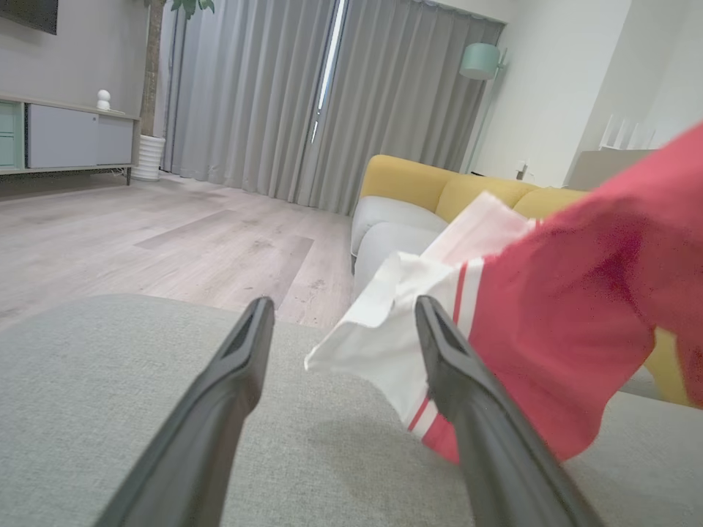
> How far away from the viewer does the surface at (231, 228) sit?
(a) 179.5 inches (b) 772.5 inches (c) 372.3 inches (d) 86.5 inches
(d) 86.5 inches
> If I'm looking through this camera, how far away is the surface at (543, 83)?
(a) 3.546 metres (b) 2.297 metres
(b) 2.297 metres
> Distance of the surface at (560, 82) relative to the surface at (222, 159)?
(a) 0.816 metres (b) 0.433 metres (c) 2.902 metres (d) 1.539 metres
(c) 2.902 metres
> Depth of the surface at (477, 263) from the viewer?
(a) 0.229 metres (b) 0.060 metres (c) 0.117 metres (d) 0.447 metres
(a) 0.229 metres
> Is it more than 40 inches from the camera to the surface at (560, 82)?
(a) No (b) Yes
(b) Yes
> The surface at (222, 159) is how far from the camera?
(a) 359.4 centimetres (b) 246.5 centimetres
(a) 359.4 centimetres
